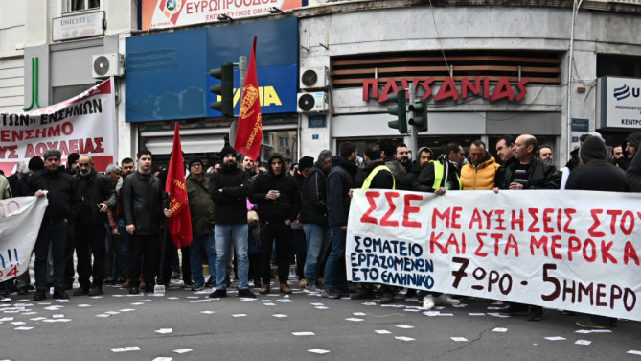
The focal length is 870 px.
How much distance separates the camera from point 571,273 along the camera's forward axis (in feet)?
26.8

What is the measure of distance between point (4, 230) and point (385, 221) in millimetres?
4549

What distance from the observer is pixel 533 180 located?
9453 millimetres

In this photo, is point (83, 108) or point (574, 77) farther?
point (574, 77)

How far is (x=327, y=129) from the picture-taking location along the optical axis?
845 inches

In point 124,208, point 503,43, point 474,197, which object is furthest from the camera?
point 503,43

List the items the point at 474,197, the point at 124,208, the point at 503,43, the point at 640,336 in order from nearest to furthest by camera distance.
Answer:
1. the point at 640,336
2. the point at 474,197
3. the point at 124,208
4. the point at 503,43

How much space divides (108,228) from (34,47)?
1506 centimetres

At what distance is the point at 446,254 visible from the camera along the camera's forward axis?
9.41m

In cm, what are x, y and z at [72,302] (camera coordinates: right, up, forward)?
(-288, -142, 980)

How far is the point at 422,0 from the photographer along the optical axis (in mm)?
20628

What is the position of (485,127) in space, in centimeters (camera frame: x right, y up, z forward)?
(380, 122, 2070)

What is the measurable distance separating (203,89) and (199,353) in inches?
667

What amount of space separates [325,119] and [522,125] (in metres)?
4.65

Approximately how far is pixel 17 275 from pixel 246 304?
2952mm

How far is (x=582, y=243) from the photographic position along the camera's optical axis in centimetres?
813

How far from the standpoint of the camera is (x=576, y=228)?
821 centimetres

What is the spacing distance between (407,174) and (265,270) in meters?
2.11

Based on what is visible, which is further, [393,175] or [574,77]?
[574,77]

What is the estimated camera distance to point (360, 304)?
31.7 feet

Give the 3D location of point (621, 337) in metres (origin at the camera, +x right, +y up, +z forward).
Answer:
(2.54, -1.34, 7.53)

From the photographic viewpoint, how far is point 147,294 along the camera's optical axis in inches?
426

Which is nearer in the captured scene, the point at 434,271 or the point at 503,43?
the point at 434,271
